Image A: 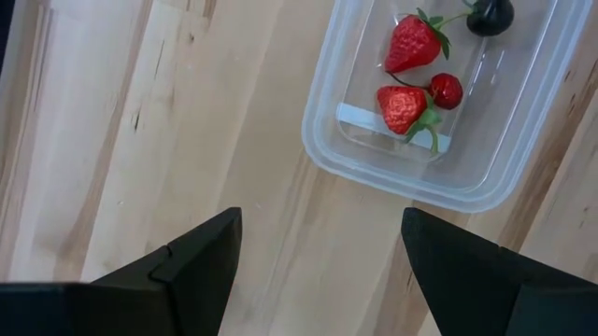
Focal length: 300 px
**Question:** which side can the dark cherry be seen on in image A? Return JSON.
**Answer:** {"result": "right"}

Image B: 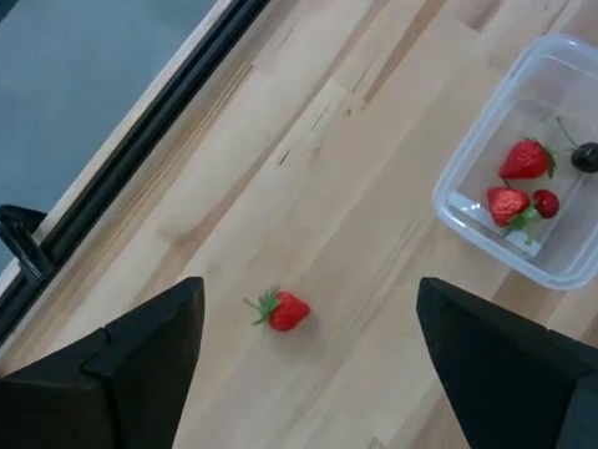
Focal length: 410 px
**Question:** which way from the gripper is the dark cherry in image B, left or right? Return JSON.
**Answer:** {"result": "right"}

